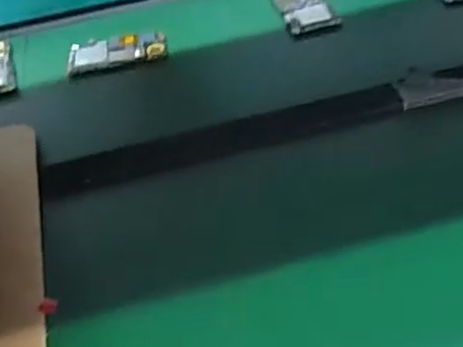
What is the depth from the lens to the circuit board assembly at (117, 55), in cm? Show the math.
Edge pixels: (67, 62), (166, 42)
Actual size across the view ≈ 13.0 cm
Size in the image = √((166 − 67)² + (62 − 42)²) = 101 px
Focal length ≈ 590 px
Distance = focal length × actual size / size in the image = 590 × 13.0 / 101 = 75.9 cm
